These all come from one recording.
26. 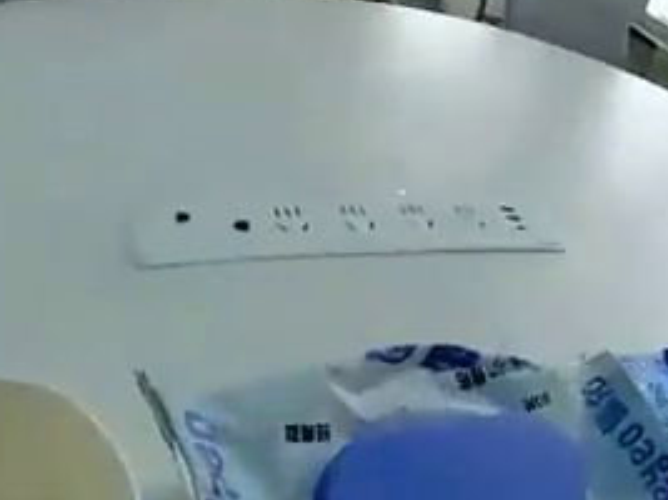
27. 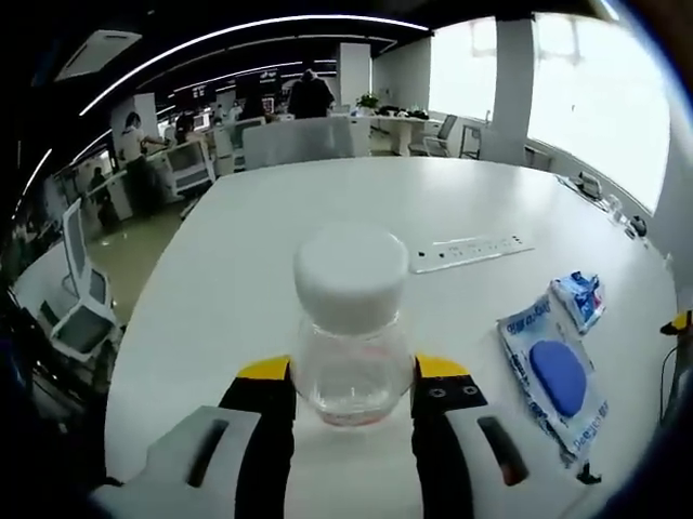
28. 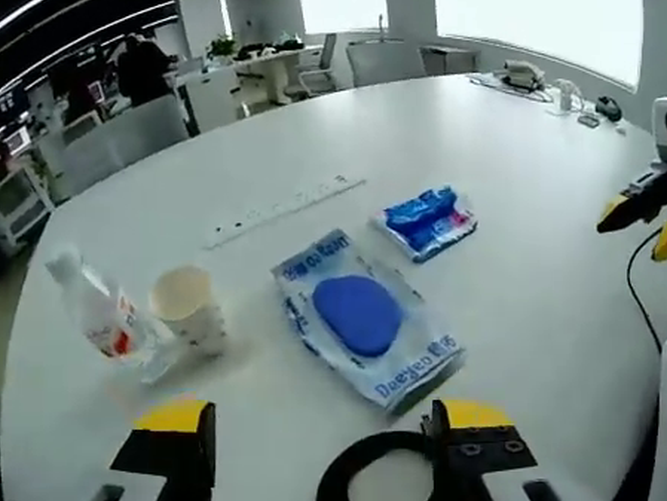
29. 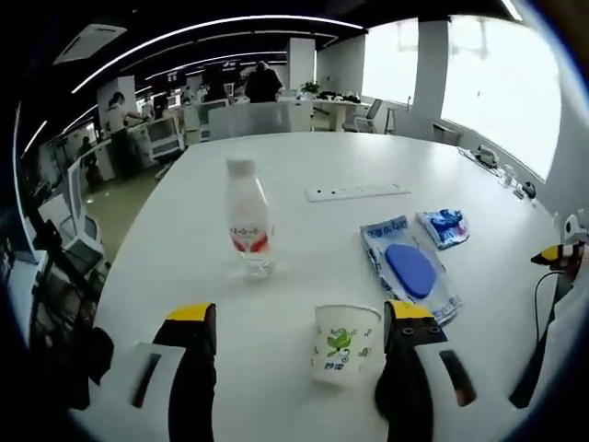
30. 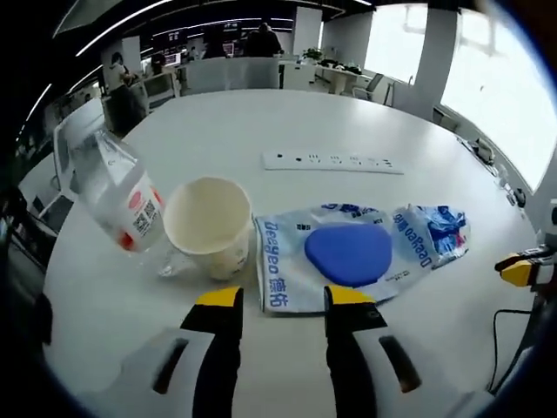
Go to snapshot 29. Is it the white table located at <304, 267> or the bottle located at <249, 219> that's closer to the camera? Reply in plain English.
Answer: The closer one is the bottle.
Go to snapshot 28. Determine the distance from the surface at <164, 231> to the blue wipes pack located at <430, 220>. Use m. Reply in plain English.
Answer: Close to 0.430 meters.
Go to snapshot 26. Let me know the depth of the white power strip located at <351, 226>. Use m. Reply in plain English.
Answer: It's about 0.311 meters away.
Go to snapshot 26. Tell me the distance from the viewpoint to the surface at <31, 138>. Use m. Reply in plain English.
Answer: 0.325 meters from the camera.
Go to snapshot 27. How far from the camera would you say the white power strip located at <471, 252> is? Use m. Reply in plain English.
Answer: Somewhere near 0.338 meters.
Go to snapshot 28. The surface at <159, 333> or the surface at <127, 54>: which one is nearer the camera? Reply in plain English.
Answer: The surface at <159, 333> is nearer.
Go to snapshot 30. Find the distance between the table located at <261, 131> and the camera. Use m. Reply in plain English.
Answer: It's 0.379 meters away.
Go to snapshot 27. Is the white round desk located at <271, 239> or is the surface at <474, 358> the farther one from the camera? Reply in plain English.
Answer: It would be the white round desk located at <271, 239>.
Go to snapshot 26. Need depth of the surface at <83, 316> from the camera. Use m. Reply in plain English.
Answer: Around 0.219 meters.
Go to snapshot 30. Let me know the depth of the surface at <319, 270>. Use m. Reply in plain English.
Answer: About 0.169 meters.
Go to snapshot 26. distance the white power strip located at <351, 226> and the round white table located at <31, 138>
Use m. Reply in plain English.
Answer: 0.229 meters or so.
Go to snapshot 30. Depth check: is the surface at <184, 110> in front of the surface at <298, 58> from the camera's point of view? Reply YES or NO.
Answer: YES.
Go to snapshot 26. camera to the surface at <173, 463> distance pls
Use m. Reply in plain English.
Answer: Somewhere near 0.177 meters.
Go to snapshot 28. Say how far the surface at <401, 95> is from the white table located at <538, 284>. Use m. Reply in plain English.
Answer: Close to 0.854 meters.
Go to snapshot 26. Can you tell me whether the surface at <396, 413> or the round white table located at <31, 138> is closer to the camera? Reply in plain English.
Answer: The closer one is the surface at <396, 413>.
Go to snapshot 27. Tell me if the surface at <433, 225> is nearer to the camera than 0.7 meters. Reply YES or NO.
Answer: YES.
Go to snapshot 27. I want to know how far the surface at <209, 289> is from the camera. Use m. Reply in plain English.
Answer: Roughly 0.277 meters.
